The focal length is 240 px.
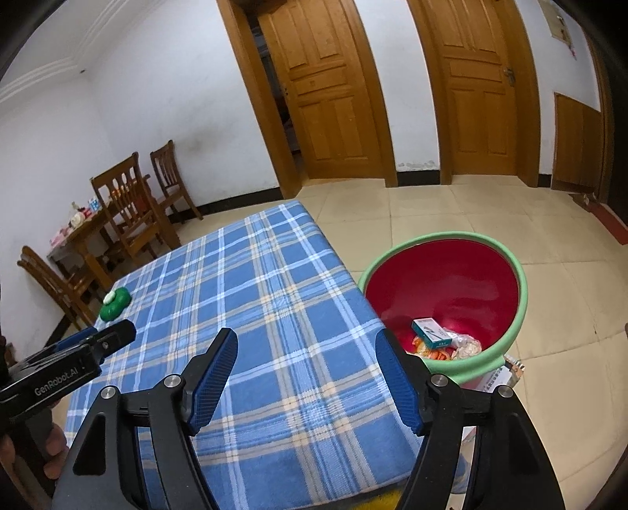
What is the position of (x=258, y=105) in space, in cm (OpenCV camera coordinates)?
(-39.1, -127.2, 155.3)

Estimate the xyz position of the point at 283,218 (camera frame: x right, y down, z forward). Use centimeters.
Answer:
(-5.2, -10.4, 49.7)

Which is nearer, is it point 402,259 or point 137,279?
point 402,259

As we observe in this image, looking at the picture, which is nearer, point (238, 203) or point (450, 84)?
point (450, 84)

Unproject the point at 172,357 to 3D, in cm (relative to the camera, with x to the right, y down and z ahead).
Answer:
(-18.4, 12.0, 27.6)

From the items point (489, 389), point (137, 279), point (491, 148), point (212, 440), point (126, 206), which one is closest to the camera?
point (212, 440)

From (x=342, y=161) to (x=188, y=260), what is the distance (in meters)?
1.903

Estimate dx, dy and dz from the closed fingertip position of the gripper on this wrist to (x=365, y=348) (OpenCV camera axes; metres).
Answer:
(0.054, 0.041, 0.093)

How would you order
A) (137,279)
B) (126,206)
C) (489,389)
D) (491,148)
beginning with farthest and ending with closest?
(491,148) > (126,206) > (137,279) > (489,389)

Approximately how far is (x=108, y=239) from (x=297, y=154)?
237.5cm

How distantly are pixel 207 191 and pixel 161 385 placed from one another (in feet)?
8.185

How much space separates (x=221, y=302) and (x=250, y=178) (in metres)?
1.949

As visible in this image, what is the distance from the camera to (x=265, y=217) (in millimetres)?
525

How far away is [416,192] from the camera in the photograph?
5.294ft

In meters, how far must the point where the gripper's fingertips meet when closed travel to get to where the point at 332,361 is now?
0.108

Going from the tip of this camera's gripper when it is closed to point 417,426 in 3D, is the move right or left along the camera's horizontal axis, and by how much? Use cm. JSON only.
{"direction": "right", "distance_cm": 3.4}

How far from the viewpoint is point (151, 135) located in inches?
72.84

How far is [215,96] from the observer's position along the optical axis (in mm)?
1542

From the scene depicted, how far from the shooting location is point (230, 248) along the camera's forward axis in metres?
0.461

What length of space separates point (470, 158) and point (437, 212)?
0.836 m

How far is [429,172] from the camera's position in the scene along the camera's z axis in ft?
5.231

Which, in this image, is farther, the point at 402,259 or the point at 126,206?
the point at 126,206

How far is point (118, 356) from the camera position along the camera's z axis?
30.0cm

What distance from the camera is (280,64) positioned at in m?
1.587

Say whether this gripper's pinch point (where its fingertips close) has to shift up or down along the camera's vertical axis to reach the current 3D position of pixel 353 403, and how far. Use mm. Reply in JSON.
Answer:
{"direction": "down", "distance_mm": 79}

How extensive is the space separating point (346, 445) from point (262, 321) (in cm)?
17.7

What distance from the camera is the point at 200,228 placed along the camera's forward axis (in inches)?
86.50
